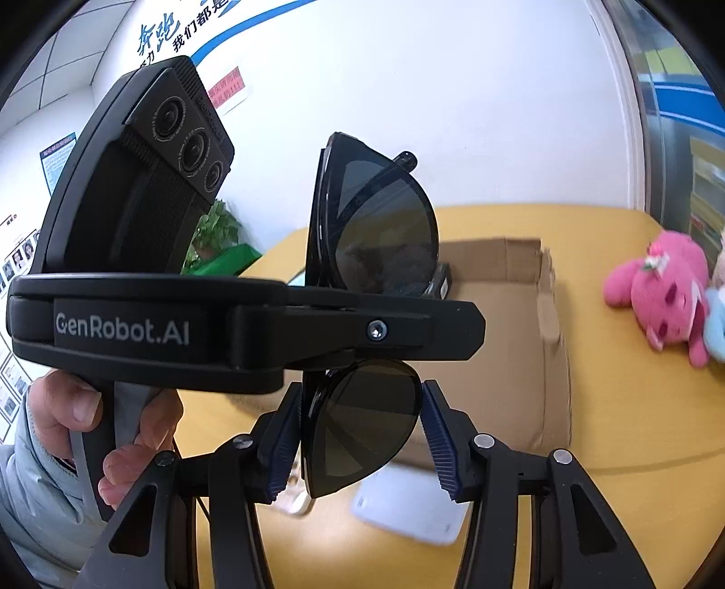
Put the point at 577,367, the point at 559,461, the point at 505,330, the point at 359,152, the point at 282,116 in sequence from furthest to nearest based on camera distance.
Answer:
1. the point at 282,116
2. the point at 505,330
3. the point at 577,367
4. the point at 359,152
5. the point at 559,461

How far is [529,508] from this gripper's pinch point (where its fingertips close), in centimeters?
22.2

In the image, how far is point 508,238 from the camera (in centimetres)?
40.3

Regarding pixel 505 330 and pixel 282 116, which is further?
pixel 282 116

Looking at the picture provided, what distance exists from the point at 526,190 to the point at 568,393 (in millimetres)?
762

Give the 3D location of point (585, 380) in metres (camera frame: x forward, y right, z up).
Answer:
(0.258, 0.277, -0.082)

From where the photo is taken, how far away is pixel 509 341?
0.344m

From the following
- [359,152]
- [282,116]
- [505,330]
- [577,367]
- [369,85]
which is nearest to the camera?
[359,152]

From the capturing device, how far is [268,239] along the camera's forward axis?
1.276 m

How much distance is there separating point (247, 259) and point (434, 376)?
1.256 metres

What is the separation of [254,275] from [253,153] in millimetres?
575

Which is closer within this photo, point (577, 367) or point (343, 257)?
point (343, 257)

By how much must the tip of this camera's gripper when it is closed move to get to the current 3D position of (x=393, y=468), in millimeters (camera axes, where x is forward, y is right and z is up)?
(118, 29, -117)

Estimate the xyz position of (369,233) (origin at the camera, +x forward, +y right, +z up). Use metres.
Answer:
(0.091, 0.002, 0.027)

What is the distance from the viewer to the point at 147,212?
65 mm

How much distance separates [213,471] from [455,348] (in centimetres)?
8.0

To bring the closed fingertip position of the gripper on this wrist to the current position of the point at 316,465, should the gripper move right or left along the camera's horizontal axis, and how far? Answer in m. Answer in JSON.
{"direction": "left", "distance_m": 0.020}

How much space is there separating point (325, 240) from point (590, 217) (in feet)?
2.728

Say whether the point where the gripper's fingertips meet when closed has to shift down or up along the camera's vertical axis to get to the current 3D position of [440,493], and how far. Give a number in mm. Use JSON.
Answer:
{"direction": "down", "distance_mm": 128}

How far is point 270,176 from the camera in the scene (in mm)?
1026

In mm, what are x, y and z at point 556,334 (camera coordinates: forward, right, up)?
(245, 207, -21)

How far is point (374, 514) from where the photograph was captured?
21.2 cm

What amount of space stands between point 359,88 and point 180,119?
35.54 inches

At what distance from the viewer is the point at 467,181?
767mm

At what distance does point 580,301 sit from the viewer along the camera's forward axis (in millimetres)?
355

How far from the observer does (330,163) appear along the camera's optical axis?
3.29 inches

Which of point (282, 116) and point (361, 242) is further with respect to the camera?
point (282, 116)
